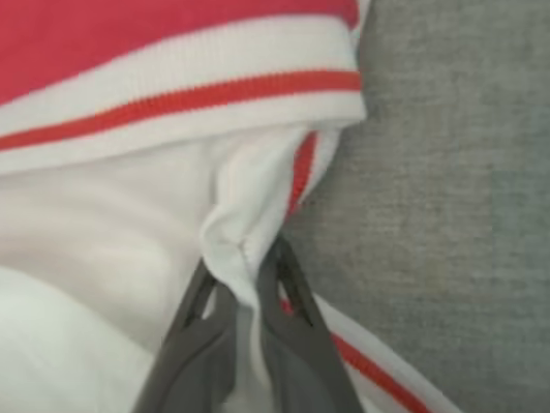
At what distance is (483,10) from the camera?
9.4cm

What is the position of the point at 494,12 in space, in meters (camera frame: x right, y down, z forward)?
(0.039, -0.034, 0.094)

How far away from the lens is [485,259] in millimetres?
98

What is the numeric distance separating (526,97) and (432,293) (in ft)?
0.128

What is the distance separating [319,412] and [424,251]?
0.145 ft

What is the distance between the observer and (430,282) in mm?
101

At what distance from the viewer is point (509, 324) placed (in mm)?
98

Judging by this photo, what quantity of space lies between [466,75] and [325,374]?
60mm

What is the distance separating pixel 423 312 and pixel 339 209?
2.5 cm

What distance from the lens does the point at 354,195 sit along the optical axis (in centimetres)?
10.3

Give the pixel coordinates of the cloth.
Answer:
[84, 26]

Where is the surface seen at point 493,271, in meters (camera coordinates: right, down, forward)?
(0.040, 0.012, 0.098)

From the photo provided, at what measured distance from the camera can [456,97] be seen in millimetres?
97

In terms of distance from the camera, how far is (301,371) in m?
0.072

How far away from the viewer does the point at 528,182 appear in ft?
0.312
